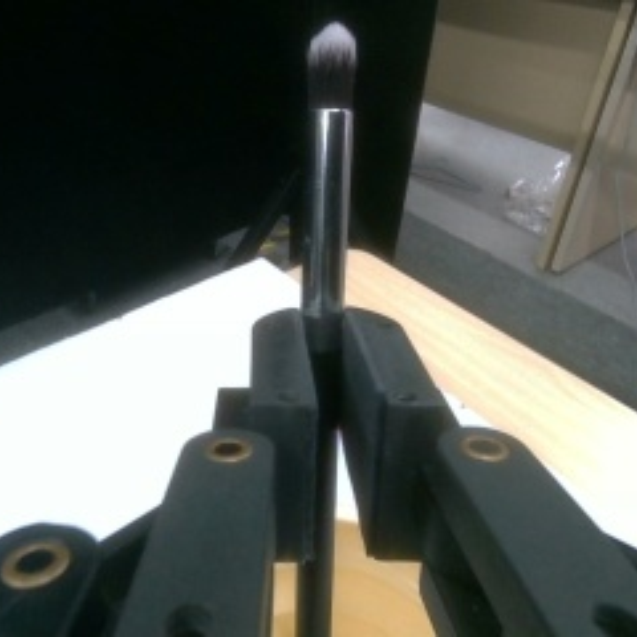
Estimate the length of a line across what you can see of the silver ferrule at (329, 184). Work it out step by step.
Real span ≈ 3.1 cm
Endpoints: (322, 319), (333, 109)
Span in pixels = √((333 - 322)² + (319 - 109)²) = 210 px
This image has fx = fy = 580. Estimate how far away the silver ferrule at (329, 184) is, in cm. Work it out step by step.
Depth = focal length × real span / span in pixels = 580 × 3.1 / 210 = 8.6 cm
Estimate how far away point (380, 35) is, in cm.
118.6
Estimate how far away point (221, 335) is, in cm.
38.3
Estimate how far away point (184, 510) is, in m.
0.058
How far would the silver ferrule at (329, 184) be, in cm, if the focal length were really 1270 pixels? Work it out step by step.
Depth = focal length × real span / span in pixels = 1270 × 3.1 / 210 = 18.7 cm
